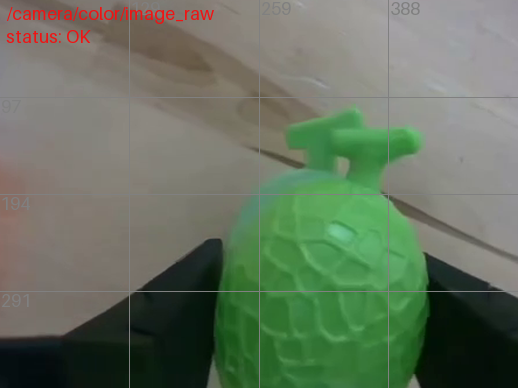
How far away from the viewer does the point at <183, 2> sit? 4.2 inches
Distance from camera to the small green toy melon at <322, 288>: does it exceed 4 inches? no
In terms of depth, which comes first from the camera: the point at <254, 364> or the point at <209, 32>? the point at <254, 364>
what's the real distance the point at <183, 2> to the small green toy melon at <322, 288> 3.4 inches
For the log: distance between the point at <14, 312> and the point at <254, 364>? 3.3 inches
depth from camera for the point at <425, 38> 4.4 inches
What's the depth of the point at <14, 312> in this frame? 4.5 inches
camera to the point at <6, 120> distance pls 4.3 inches
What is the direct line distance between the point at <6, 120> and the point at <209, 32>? 2.5 inches
